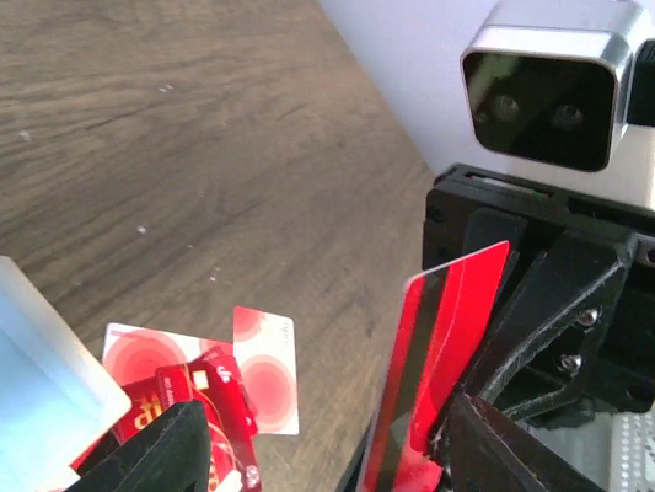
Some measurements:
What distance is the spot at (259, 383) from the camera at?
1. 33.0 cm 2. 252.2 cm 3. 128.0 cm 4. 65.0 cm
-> 1
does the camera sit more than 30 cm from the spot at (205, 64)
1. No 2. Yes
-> 2
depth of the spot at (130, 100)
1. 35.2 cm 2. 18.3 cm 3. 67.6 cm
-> 1
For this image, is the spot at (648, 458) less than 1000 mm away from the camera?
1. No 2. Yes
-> 2
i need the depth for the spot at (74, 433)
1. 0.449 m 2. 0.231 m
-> 2
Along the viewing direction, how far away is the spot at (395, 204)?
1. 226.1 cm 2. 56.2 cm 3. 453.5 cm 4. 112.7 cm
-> 2
